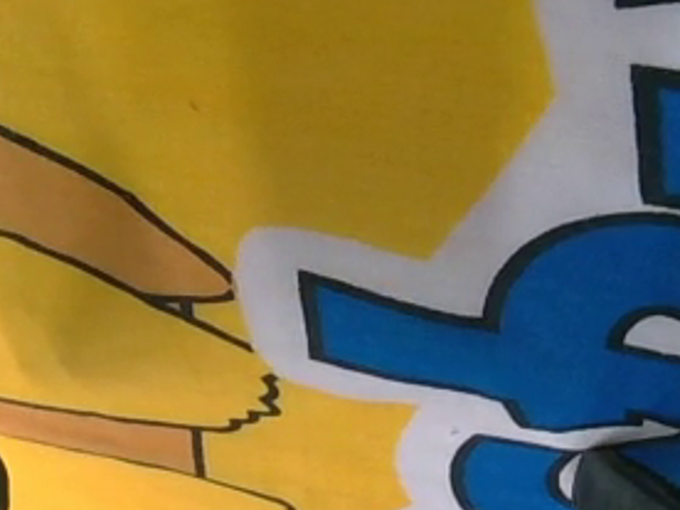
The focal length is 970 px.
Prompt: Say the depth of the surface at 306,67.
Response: Approx. 9.2 centimeters.

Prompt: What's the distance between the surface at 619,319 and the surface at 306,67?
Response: Approx. 4.7 centimeters.

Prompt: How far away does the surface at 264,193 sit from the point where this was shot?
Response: Approx. 10.6 centimeters.

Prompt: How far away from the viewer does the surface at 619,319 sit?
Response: Approx. 11.1 centimeters.

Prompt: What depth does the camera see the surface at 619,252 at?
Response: Approx. 10.3 centimeters.

